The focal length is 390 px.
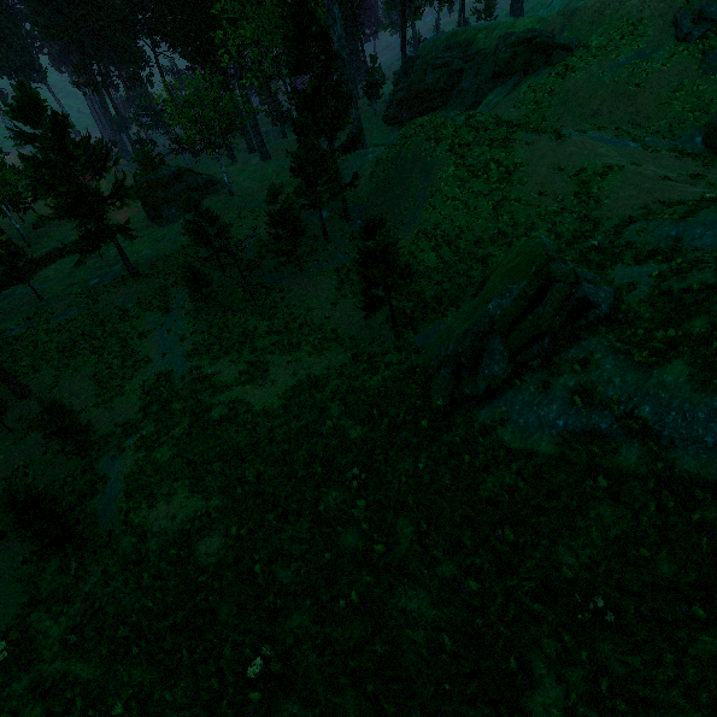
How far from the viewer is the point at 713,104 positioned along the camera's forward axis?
76.5 ft

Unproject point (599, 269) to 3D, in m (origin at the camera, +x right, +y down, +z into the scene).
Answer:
(9.57, -3.57, 15.52)

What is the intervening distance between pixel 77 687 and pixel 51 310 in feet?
97.6

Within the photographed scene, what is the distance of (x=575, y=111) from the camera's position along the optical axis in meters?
27.0

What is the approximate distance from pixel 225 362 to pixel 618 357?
1817cm

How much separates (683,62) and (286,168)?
35295 mm

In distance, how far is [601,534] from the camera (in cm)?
819

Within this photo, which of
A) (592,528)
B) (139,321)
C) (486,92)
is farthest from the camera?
(486,92)

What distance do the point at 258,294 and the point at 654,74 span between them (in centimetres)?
2905

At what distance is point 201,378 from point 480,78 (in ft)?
120

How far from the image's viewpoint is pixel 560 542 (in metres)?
8.29

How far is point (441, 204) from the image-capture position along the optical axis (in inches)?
1023

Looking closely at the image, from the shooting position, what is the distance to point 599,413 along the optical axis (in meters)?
9.68

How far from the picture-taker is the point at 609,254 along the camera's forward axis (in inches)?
641

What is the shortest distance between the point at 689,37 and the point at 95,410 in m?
42.7

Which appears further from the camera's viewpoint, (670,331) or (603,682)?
(670,331)

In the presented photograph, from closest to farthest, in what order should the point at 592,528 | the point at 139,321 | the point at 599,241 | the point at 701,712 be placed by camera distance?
1. the point at 701,712
2. the point at 592,528
3. the point at 599,241
4. the point at 139,321

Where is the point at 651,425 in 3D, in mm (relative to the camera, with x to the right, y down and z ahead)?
(6669, 1525, 9010)

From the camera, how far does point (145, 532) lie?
12767 mm

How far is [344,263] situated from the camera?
27308 mm

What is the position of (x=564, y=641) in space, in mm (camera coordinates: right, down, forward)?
(3577, 4922, 6920)

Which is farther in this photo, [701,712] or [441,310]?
[441,310]
